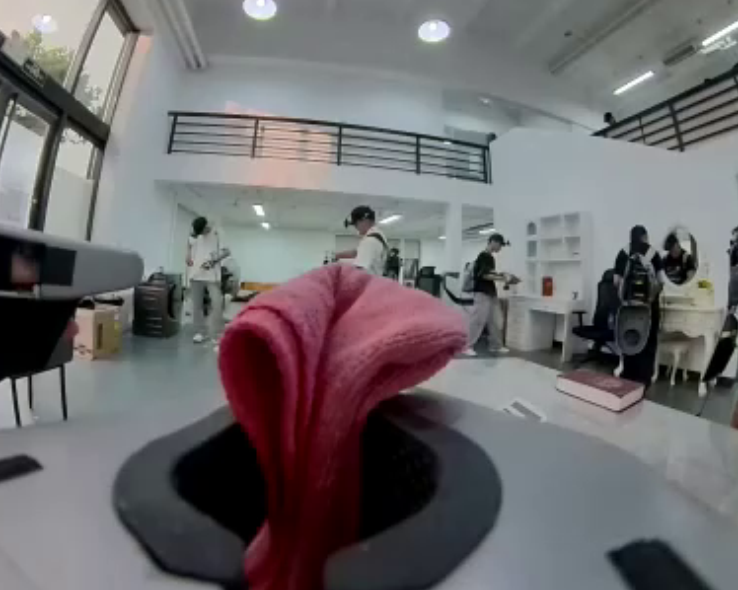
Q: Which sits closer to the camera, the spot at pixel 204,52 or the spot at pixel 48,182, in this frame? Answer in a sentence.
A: Between the spot at pixel 204,52 and the spot at pixel 48,182, the one more in the foreground is the spot at pixel 48,182.
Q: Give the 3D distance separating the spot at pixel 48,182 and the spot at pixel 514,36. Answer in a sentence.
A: Measured point to point, the spot at pixel 48,182 and the spot at pixel 514,36 are 8.37m apart.
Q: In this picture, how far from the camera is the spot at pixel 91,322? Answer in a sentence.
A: The spot at pixel 91,322 has a depth from the camera of 2.20m.
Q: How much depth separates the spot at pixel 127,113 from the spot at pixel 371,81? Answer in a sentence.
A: The extra depth of the spot at pixel 371,81 over the spot at pixel 127,113 is 2.06m.
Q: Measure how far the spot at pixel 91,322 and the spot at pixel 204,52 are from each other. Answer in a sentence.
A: The vector from the spot at pixel 91,322 to the spot at pixel 204,52 has a length of 5.12m.
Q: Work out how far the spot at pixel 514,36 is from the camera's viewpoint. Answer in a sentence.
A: From the viewpoint of this photo, the spot at pixel 514,36 is 4.59m away.
